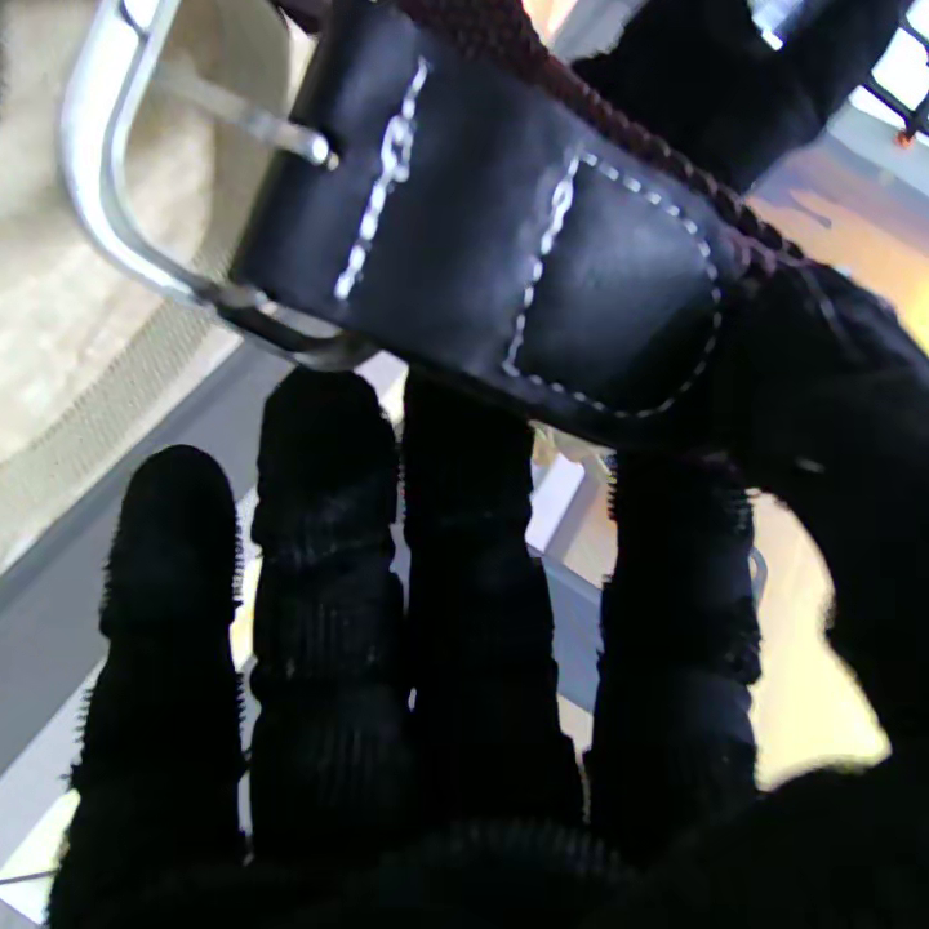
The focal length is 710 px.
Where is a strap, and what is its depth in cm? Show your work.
Pixel: (493, 243)
Edges: (449, 378), (569, 111)
Size in pixels = √((569 − 449)² + (378 − 111)²) = 293 px
Real size ≈ 3.1 cm
Depth = focal length × real size ÷ size in pixels = 710 × 3.1 ÷ 293 = 7.5 cm
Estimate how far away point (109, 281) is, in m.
0.331
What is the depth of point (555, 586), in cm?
52.1
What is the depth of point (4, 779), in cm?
38.6
